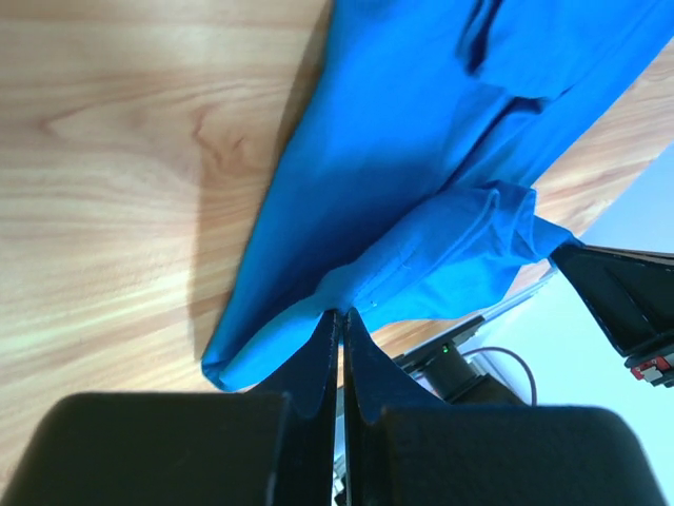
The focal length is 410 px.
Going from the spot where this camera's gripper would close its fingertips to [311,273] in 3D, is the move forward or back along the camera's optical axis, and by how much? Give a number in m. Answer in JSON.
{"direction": "forward", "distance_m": 0.069}

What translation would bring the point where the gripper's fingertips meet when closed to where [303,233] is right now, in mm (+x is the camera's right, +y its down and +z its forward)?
(-18, -31, 43)

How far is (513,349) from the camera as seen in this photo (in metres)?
0.871

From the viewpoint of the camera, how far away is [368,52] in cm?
13.7

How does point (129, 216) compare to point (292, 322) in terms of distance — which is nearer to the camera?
point (129, 216)

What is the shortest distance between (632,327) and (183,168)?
0.899 feet

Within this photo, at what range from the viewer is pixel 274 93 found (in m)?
0.137

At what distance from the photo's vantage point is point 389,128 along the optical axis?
0.174 metres

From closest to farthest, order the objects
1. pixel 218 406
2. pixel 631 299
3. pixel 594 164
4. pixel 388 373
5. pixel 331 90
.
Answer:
pixel 218 406 → pixel 388 373 → pixel 331 90 → pixel 631 299 → pixel 594 164

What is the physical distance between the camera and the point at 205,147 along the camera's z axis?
0.138m

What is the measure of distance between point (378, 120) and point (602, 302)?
203 millimetres

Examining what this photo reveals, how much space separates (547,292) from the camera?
2.539 feet

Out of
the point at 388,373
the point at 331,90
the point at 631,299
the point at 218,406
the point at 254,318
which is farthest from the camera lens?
the point at 631,299

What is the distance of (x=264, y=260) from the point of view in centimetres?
19.2

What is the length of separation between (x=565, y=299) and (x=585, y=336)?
74mm

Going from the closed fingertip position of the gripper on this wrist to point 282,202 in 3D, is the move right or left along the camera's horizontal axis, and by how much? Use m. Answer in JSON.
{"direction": "left", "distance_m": 0.025}

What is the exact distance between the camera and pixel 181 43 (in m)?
0.110

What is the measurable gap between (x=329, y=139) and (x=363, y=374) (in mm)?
102

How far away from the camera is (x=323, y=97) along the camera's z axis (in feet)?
0.468

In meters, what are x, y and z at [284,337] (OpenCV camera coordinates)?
(-0.027, 0.037, 0.184)

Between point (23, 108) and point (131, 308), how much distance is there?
9.8 cm

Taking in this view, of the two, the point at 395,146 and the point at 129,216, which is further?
the point at 395,146

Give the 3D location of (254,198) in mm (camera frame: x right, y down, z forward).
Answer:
(-37, -24, 169)

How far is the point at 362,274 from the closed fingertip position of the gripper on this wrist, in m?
0.038

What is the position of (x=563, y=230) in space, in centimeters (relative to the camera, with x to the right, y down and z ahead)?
(14.2, -1.7, 26.4)

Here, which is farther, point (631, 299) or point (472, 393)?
point (631, 299)

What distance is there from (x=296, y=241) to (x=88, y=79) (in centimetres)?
10.6
